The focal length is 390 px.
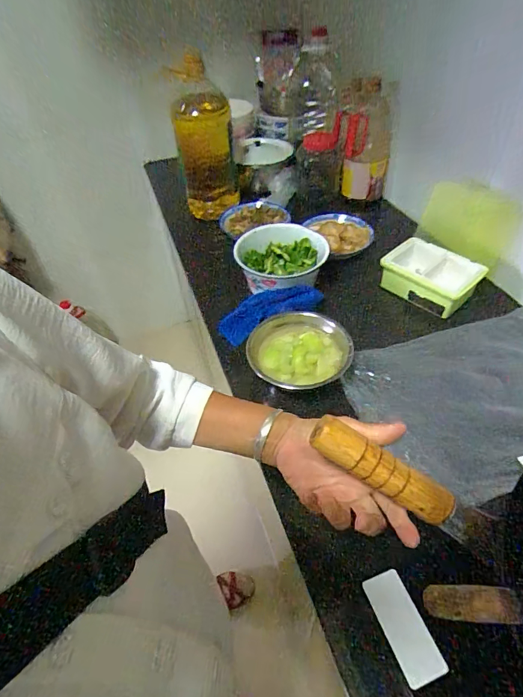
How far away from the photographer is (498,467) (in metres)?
0.54

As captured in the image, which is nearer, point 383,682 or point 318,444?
point 318,444

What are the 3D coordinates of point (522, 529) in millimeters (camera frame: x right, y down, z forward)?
(281, 195, 415)

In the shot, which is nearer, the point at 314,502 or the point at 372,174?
the point at 314,502

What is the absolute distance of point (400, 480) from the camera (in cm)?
31.4

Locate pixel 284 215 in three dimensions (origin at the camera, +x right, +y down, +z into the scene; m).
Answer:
(0.058, -0.341, 0.987)

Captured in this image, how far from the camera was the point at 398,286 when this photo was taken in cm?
79.1

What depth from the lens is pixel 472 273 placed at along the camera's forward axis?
0.75 meters

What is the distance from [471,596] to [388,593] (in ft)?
0.29

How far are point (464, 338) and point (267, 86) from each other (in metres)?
1.12

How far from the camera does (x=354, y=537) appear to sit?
1.521 feet

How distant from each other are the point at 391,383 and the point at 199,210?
28.82 inches

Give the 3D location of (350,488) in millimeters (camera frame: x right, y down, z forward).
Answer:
(84, 132, 363)

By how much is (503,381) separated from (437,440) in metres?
0.17

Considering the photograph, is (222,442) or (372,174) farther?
(372,174)

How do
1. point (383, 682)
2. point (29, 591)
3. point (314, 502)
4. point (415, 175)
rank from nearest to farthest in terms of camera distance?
1. point (29, 591)
2. point (314, 502)
3. point (383, 682)
4. point (415, 175)

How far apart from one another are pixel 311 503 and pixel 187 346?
0.51 meters

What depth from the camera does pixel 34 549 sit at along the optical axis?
0.615 ft

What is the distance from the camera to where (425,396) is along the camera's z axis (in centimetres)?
62.5

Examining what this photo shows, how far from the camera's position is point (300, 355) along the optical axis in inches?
25.09

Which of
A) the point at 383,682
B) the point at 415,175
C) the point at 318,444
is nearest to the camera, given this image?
the point at 318,444

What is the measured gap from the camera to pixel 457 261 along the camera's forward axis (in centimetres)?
77.4

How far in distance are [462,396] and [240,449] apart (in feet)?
1.33
